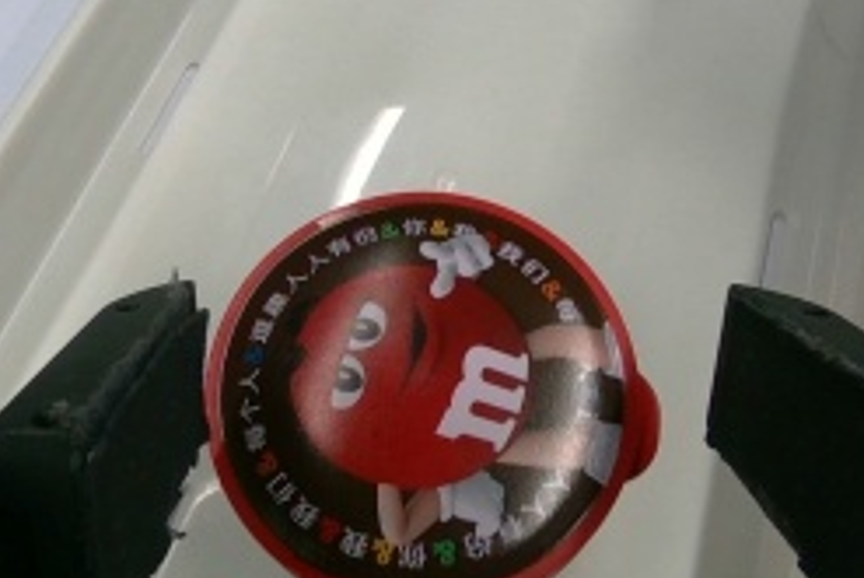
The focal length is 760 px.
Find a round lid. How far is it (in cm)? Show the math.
Pixel: (435, 411)
Opposite edges: (272, 553), (572, 253)
Size in the image = √((572 − 272)² + (553 − 253)²) = 424 px
Physical size ≈ 6.3 cm
Depth = focal length × physical size ÷ size in the image = 760 × 6.3 ÷ 424 = 11.3 cm
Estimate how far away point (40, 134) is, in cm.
19.9
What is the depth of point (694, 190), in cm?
20.6
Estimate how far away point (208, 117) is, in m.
0.230
